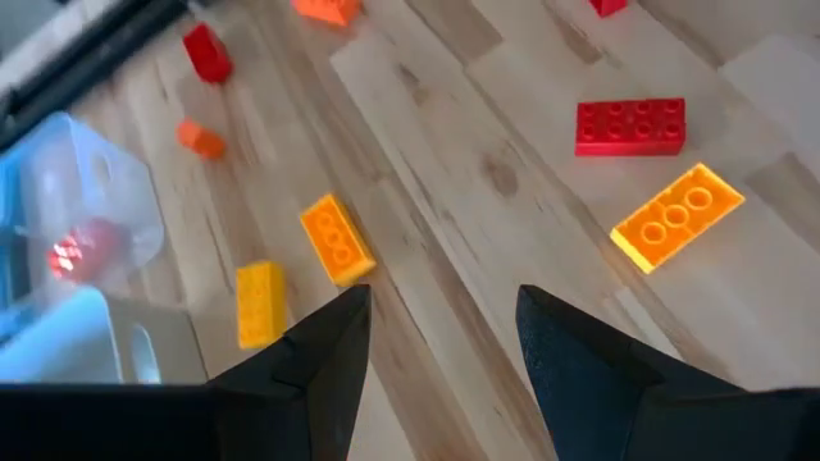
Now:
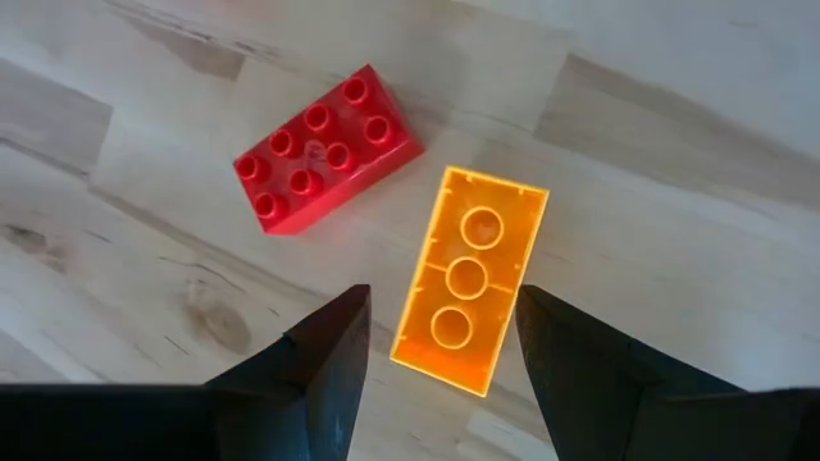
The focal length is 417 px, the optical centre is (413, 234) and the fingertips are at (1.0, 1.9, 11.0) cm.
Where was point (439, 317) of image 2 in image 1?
[649, 226]
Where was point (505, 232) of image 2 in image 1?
[709, 206]
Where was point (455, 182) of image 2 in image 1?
[697, 172]
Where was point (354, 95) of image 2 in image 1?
[670, 107]
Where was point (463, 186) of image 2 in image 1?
[700, 176]
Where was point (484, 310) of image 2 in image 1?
[674, 235]
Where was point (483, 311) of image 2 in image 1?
[674, 235]
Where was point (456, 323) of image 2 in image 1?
[657, 233]
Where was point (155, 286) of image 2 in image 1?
[472, 140]
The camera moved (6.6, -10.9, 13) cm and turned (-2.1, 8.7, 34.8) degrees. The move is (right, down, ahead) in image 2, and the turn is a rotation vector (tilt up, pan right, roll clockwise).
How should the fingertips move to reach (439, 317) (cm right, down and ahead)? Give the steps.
Same point in image 1: (649, 226)
Lens distortion: small
Corrected for the turn = (649, 226) rotated by (2.1, -8.7, -34.8) degrees = (529, 105)
Disparity in y = 105 - 317 = -212 px
Pixels from centre = 105 - 234 = -129 px
Depth = (focal length · move down - pixels from centre · move ahead) / disparity = (417 · (-10.9) - (-129) · 13) / (-212) = (-4545.3 - (-1677)) / (-212) = -2868.3 / (-212) = 13.5 cm
Right of the camera = (x - centre x) · depth / focal length = (439 - 413) · 13.5 / 417 = 0.8 cm
Down from the camera = (y - centre y) · depth / focal length = (317 - 234) · 13.5 / 417 = 2.7 cm
From the fingertips = (right, down, depth) - fingertips = (0.8, 2.7, 13.5) - (1.0, 1.9, 11.0) = (-0.2, 0.8, 2.5) cm
Between the fingers? no
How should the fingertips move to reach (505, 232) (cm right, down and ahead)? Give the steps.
Same point in image 1: (709, 206)
Lens distortion: small
Corrected for the turn = (709, 206) rotated by (2.1, -8.7, -34.8) degrees = (562, 60)
Disparity in y = 60 - 232 = -172 px
Pixels from centre = 60 - 234 = -174 px
Depth = (focal length · move down - pixels from centre · move ahead) / disparity = (417 · (-10.9) - (-174) · 13) / (-172) = (-4545.3 - (-2262)) / (-172) = -2283.3 / (-172) = 13.3 cm
Right of the camera = (x - centre x) · depth / focal length = (505 - 413) · 13.3 / 417 = 2.9 cm
Down from the camera = (y - centre y) · depth / focal length = (232 - 234) · 13.3 / 417 = -0.1 cm
From the fingertips = (right, down, depth) - fingertips = (2.9, -0.1, 13.3) - (1.0, 1.9, 11.0) = (1.9, -2.0, 2.3) cm
Between the fingers? no
